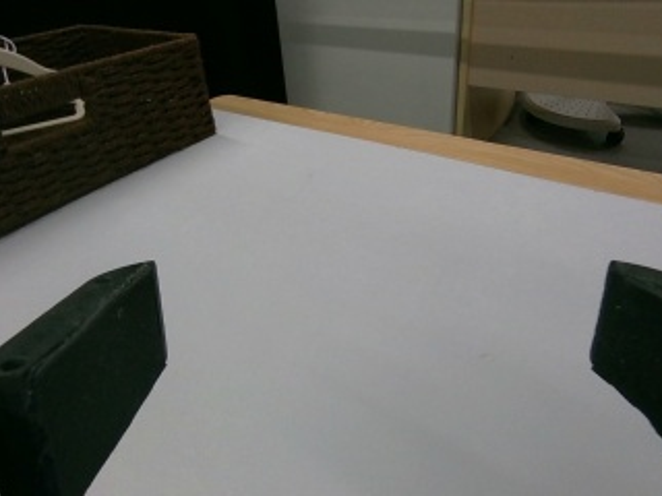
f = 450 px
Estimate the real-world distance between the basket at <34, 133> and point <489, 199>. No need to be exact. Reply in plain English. The Euclidean distance from the basket at <34, 133> to point <489, 199> measures 16 inches.
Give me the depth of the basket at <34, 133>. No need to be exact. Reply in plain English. The distance between the camera and the basket at <34, 133> comes out to 16 inches.
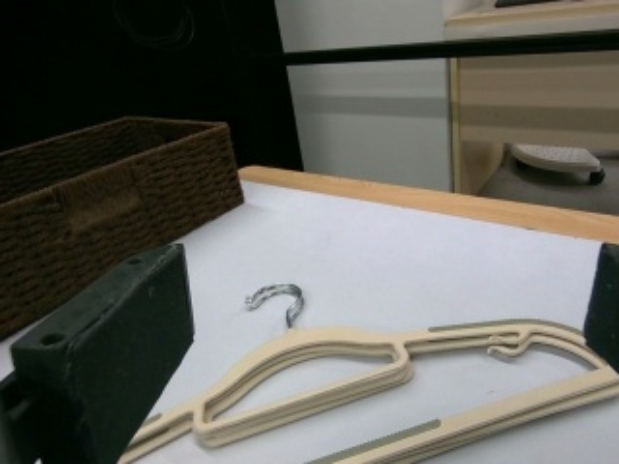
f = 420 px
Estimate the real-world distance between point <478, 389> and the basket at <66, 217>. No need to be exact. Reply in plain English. The Euclidean distance from point <478, 389> to the basket at <66, 217> measures 17 inches.
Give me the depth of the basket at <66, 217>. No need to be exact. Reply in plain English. The distance between the camera and the basket at <66, 217> comes out to 18 inches.
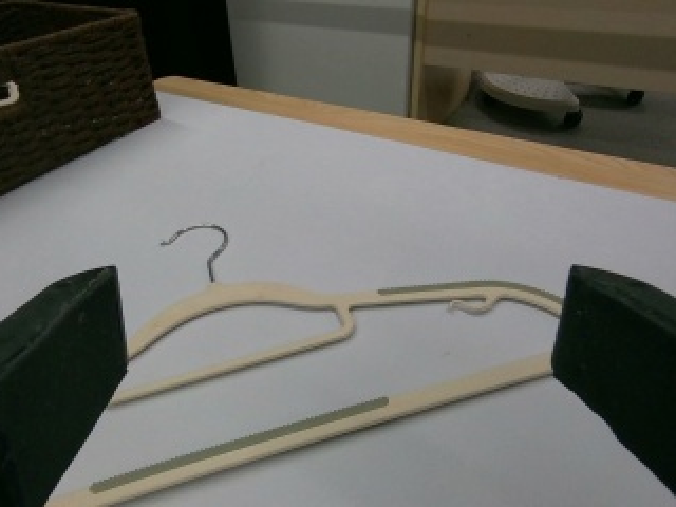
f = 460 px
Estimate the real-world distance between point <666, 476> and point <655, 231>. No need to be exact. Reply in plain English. The Euclidean distance from point <666, 476> to point <655, 231> measures 12 inches.
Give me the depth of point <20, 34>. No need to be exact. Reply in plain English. The distance between the camera and point <20, 34> comes out to 23 inches.
